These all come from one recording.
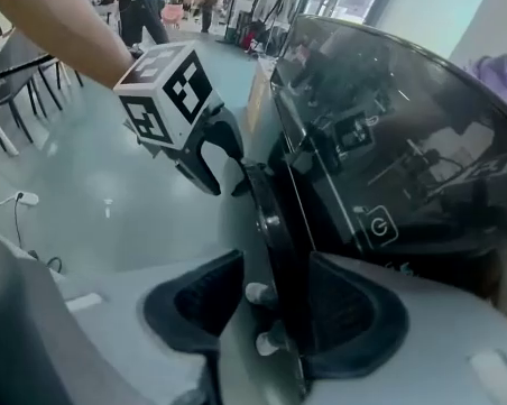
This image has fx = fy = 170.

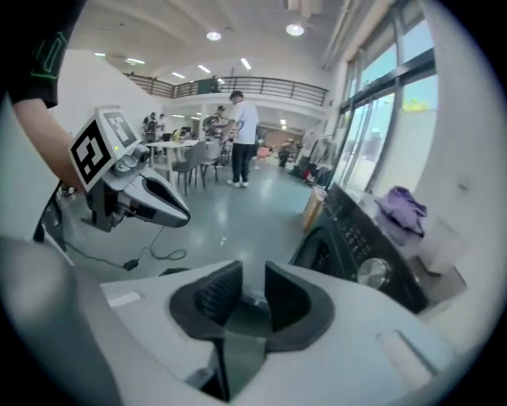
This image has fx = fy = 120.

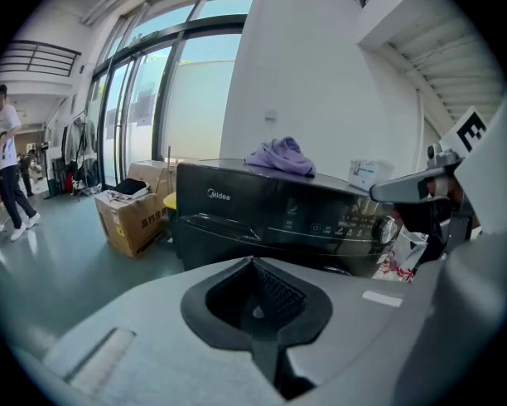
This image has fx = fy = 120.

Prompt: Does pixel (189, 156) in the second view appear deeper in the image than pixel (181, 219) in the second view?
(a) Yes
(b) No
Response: a

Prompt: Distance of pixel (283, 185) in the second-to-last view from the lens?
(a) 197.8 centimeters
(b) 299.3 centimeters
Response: b

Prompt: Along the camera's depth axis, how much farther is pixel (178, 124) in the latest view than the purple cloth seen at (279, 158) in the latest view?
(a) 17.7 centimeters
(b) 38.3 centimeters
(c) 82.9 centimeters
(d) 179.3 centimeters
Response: c

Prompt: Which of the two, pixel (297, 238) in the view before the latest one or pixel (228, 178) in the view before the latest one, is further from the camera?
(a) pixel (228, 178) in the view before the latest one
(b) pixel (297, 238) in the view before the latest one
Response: a

